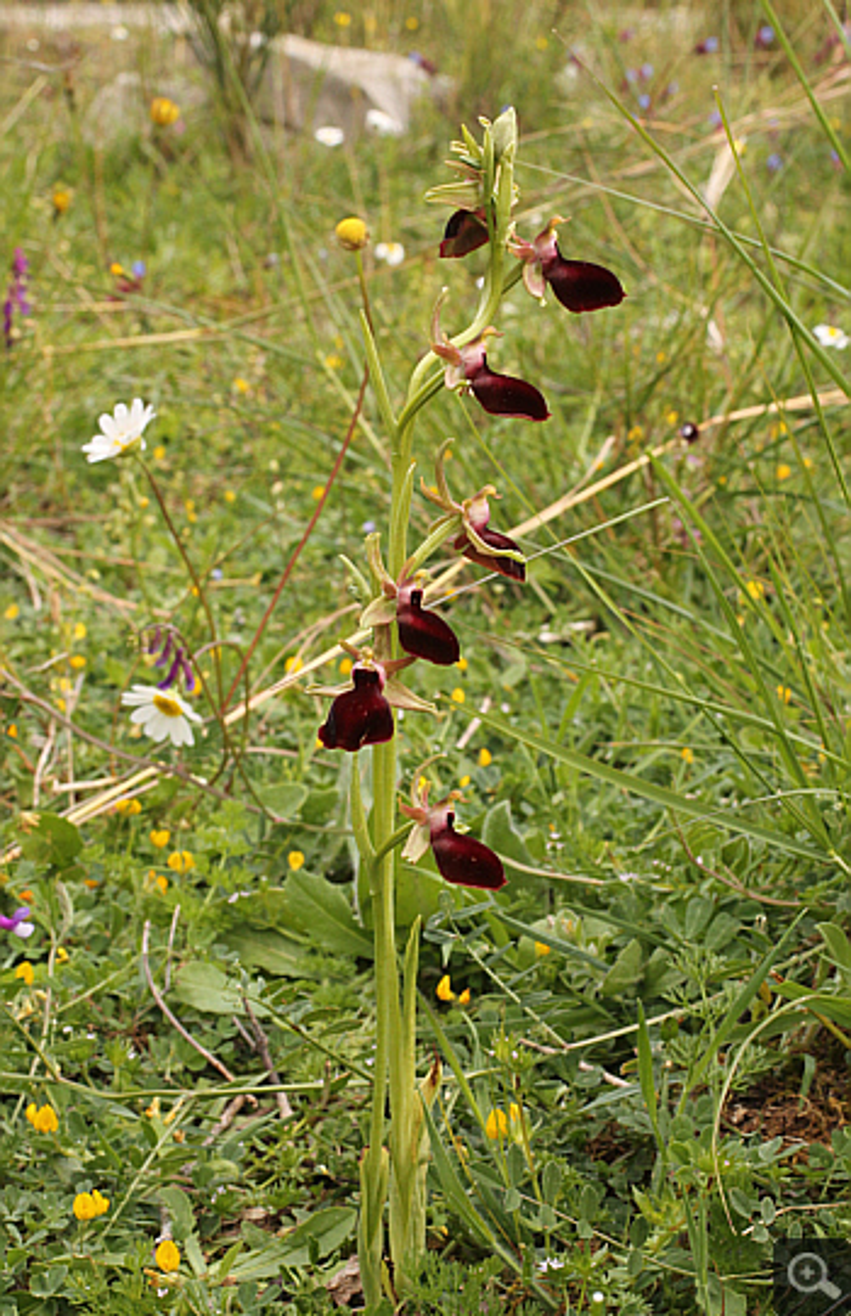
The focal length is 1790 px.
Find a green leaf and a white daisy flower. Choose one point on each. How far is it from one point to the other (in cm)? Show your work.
Green leaf: at (645, 786), depth: about 51.3 cm
White daisy flower: at (161, 713), depth: about 63.3 cm
Offset across the image: about 15.7 cm
Depth offset = 63.3 - 51.3 = 12.0 cm
Distance = sqrt(offset across the image^2 + depth offset^2) = sqrt(15.7^2 + 12.0^2) = 19.8 cm
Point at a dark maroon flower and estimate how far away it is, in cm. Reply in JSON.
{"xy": [485, 378], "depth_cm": 41.3}
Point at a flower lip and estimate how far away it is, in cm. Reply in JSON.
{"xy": [582, 283], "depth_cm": 41.9}
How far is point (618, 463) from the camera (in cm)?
87.6
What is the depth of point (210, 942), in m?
0.61
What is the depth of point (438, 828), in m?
0.43
